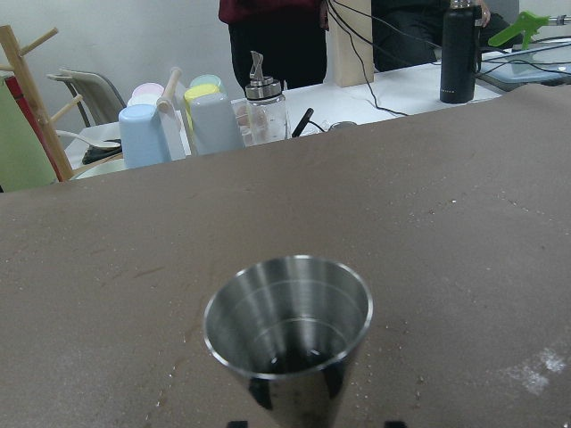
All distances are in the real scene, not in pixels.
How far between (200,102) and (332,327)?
19.41 inches

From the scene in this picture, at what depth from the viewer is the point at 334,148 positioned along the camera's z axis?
0.508 m

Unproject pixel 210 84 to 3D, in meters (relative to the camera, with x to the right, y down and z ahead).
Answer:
(-0.120, -0.210, 0.658)

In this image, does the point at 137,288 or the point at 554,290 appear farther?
the point at 137,288

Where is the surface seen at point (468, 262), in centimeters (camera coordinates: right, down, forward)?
(13.0, 3.3, 29.4)

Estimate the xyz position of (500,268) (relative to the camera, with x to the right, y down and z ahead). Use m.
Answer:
(0.147, 0.036, 0.284)

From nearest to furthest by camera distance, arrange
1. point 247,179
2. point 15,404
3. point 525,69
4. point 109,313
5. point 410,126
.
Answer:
point 15,404, point 109,313, point 247,179, point 410,126, point 525,69

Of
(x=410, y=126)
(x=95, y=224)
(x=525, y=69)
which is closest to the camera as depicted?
(x=95, y=224)

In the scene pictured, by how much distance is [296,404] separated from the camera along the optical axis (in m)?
0.111

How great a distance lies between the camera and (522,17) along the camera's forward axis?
109.6cm

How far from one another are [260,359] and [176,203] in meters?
0.325

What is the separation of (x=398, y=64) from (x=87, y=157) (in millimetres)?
962

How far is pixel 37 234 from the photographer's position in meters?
0.421

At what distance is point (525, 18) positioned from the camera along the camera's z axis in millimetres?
1092

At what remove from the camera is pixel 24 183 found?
570 millimetres

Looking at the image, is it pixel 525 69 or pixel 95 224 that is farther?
pixel 525 69

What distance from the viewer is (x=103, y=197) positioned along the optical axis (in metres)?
0.479

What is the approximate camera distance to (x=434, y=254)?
307 mm

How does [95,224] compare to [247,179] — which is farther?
[247,179]

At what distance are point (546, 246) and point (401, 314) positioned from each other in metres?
0.127

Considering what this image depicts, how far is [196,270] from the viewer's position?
33.2 centimetres

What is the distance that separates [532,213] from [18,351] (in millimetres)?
395

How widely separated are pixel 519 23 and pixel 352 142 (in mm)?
911
